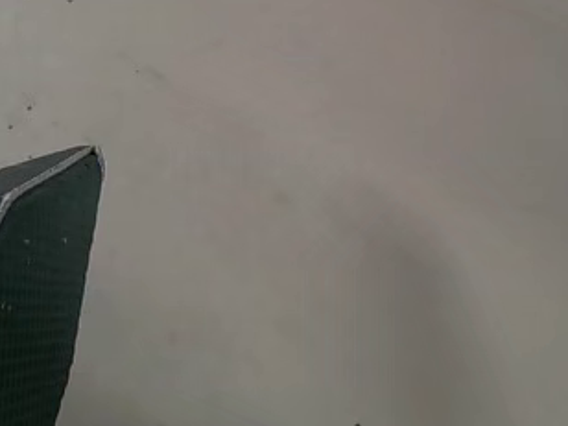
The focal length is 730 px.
**Estimate the camera's range to the surface at (56, 72). Use inches. Reply in plain English.**
Maybe 5.7 in.

**Seen from the camera, which is farther off, the surface at (192, 325) or the surface at (45, 421)? Reply in plain English.**
The surface at (192, 325) is farther.

**Estimate the camera's range to the surface at (249, 67). Use inches. Reply in plain English.**
Around 6.2 in.

**From the viewpoint of this shot, is the surface at (47, 100) under 10 in away?**
yep

**Report the depth value at the surface at (467, 34). Use inches. Reply in plain English.**
7.0 in.

**How far off is the surface at (467, 34) from the surface at (249, 67)? Use inches. Reply in plain English.**
Approximately 2.3 in.

**Not the pixel distance, the real one: how far is the surface at (45, 421) from the surface at (192, 325)? Use inches. Reply in plain English.**
~1.7 in

**How far from the camera would you say the surface at (452, 312) is? Use inches. Reply in plain English.**
Depth: 5.3 in.

